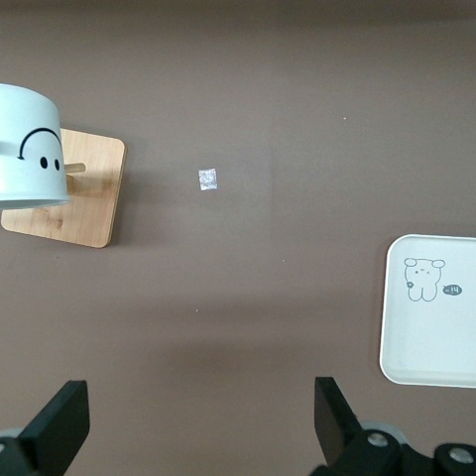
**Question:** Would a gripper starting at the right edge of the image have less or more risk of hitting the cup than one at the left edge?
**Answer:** Less

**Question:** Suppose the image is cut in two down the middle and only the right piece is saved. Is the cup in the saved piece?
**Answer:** No

